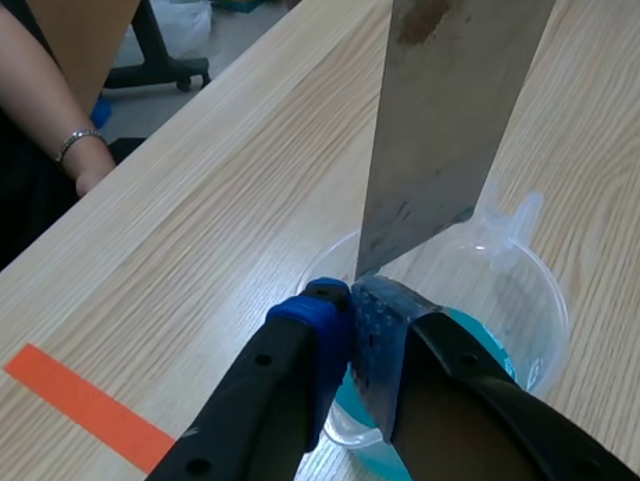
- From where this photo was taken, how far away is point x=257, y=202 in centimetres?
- 36.4 cm
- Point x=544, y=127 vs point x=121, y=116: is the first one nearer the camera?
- yes
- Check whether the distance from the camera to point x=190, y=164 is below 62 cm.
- yes
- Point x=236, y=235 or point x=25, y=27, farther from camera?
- point x=25, y=27
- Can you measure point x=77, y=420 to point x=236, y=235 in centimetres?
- 14.1 cm
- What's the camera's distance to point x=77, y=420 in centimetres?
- 27.3 cm
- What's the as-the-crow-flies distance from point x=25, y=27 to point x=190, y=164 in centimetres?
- 40.7 cm
